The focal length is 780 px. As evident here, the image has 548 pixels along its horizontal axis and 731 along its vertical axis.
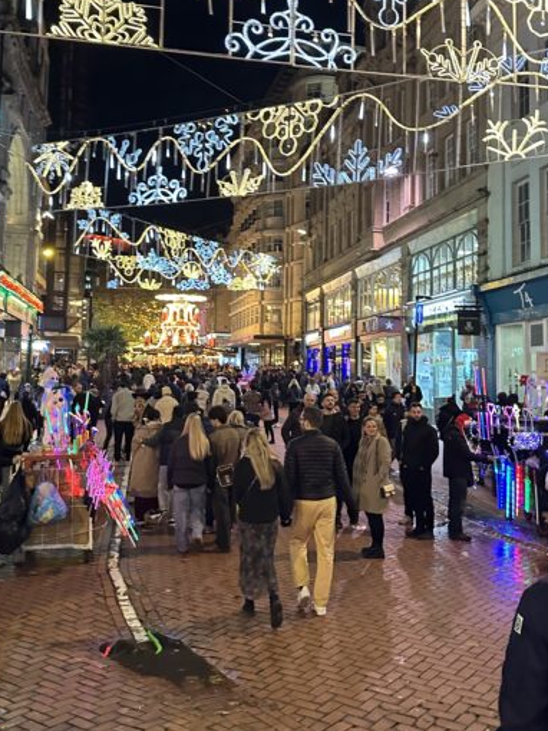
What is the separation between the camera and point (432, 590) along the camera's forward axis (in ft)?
27.0

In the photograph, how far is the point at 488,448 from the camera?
1352cm

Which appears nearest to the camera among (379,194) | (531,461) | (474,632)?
(474,632)

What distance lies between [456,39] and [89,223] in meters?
12.5

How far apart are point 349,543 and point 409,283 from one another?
23219 millimetres

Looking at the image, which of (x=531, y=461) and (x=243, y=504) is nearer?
(x=243, y=504)

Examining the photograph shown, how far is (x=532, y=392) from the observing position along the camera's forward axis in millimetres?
14039

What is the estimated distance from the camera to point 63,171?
15814 mm

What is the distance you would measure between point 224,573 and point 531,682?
262 inches

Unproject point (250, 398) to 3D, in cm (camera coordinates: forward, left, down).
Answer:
(1354, 41, 55)

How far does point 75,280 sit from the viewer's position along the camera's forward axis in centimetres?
6490

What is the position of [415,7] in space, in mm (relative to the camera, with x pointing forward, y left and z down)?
(27396, -5137, -12969)

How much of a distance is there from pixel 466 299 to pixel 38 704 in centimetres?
2187

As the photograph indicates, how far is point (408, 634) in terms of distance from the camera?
271 inches

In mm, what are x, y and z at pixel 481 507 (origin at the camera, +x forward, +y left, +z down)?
(13311, -3453, 2344)

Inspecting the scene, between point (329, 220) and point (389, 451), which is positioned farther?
point (329, 220)

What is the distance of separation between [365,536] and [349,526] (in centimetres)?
73

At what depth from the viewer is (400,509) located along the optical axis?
13342mm

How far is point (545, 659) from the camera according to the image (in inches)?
99.2

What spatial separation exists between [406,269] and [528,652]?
30.9 m

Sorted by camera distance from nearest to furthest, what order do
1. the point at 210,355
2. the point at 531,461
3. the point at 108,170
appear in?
the point at 531,461, the point at 108,170, the point at 210,355

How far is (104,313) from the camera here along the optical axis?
68.7 m

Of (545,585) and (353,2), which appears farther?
(353,2)
